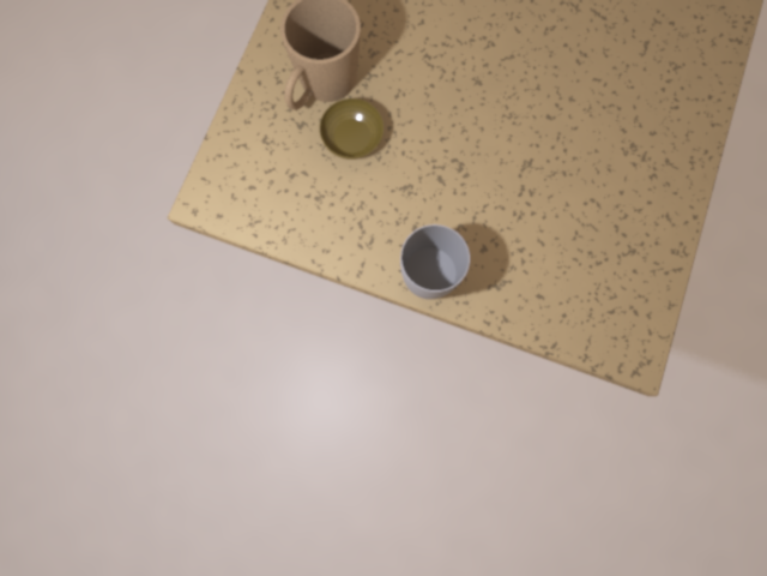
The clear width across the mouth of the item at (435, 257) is 74 mm.
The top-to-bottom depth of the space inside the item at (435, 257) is 74 mm.
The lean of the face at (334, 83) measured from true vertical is 6°.
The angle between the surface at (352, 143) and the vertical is 90°.
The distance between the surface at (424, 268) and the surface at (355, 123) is 214 mm.
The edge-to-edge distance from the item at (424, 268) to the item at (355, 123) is 130 mm.
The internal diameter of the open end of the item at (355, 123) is 79 mm.
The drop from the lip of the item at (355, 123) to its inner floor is 22 mm.
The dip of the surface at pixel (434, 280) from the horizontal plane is 0°.
